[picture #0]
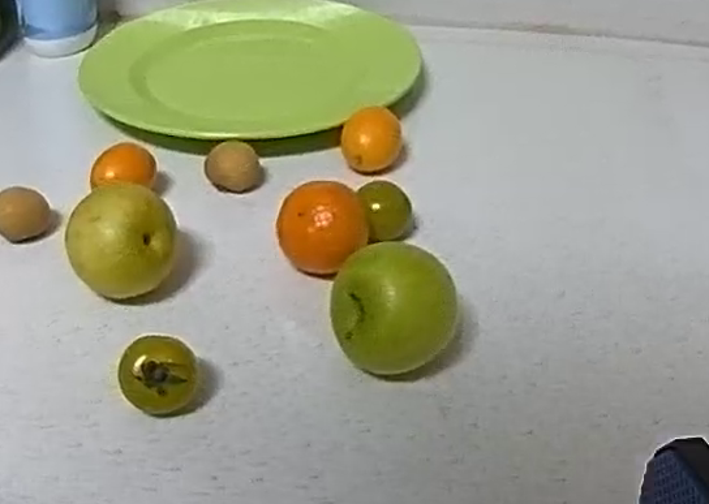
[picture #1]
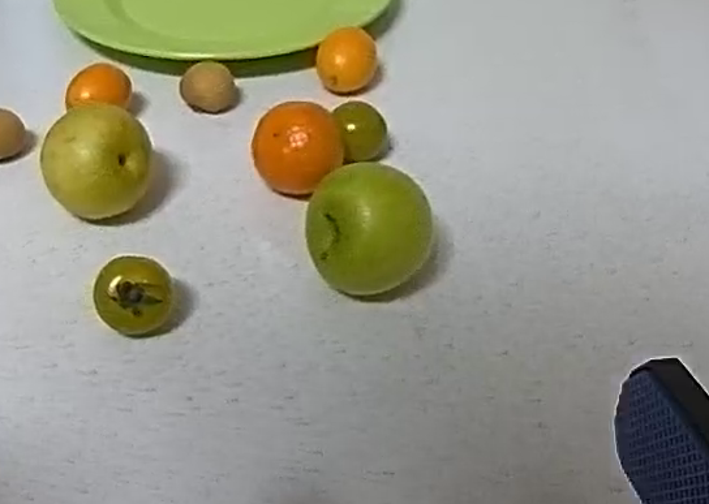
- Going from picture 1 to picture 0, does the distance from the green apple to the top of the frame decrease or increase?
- increase
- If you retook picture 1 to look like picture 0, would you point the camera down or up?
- up
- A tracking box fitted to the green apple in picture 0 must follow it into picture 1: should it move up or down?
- up
